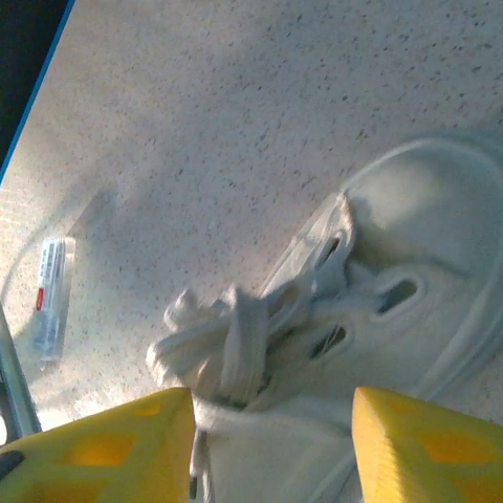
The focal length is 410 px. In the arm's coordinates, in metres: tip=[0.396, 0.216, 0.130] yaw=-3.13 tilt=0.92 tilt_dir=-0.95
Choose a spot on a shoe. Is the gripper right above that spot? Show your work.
Shoe: pixel (433, 263)
Where the gripper would land: (431, 384)
Error right in the picture ≈ 0.021 m
Error up in the picture ≈ 0.044 m
Picture right, in the arm's axes = (cos(yaw), sin(yaw)) = (cos(-3.13), sin(-3.13)) = (-1.000, -0.012)
Picture up, in the arm's axes = (-sin(yaw), cos(yaw)) = (0.012, -1.000)
Move = error right · picture right + error up · picture up = 0.021 · (-1.000, -0.012) + 0.044 · (0.012, -1.000) = (-0.020, -0.044) m
New position = tip + move = (0.396, 0.216) + (-0.020, -0.044) = (0.376, 0.172) m
Length of the move = √((-0.020)² + (-0.044)²) = 0.048 m
Lined up (within 0.02 m)? 0.048 ≥ 0.02, so no
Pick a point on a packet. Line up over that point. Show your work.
Packet: pixel (51, 299)
Where the gripper would land: (431, 384)
Error right in the picture ≈ -0.359 m
Error up in the picture ≈ 0.072 m
Picture right, in the arm's axes = (cos(yaw), sin(yaw)) = (cos(-3.13), sin(-3.13)) = (-1.000, -0.012)
Picture up, in the arm's axes = (-sin(yaw), cos(yaw)) = (0.012, -1.000)
Move = error right · picture right + error up · picture up = -0.359 · (-1.000, -0.012) + 0.072 · (0.012, -1.000) = (0.360, -0.068) m
New position = tip + move = (0.396, 0.216) + (0.360, -0.068) = (0.756, 0.148) m
Length of the move = √(0.360² + (-0.068)²) = 0.366 m
Lined up before the move (within 0.02 m)? 0.366 ≥ 0.02, so no
